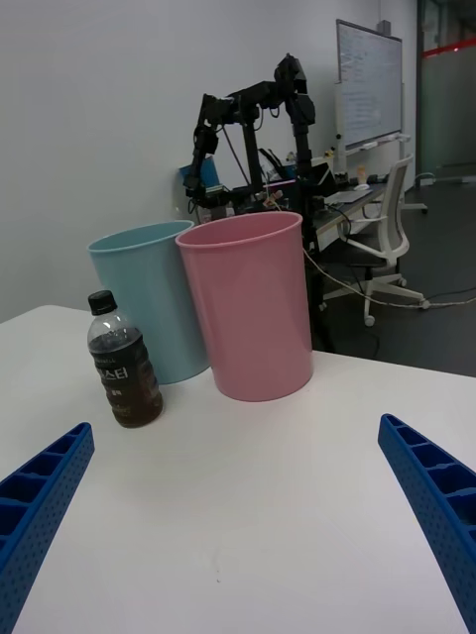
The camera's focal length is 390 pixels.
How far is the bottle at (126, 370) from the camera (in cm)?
51.3
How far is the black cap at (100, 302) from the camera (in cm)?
45.5
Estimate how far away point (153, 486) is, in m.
0.419
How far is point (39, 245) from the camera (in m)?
1.585
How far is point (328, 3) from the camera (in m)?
3.294
